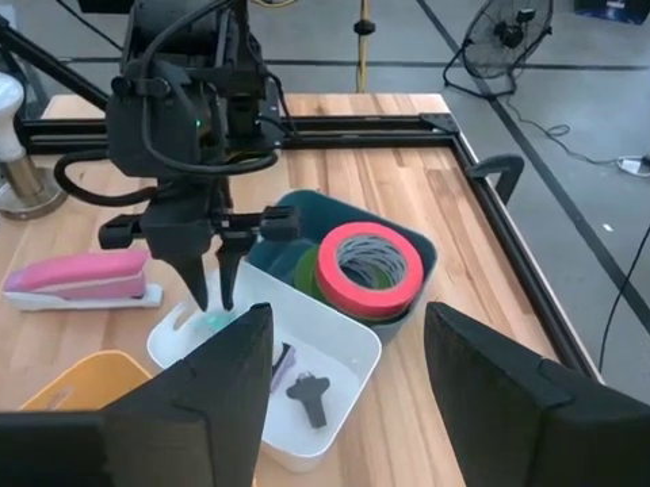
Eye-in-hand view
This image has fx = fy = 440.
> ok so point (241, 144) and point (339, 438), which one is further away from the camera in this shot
Point (241, 144) is further.
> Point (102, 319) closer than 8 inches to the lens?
nope
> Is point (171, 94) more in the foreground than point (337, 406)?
yep
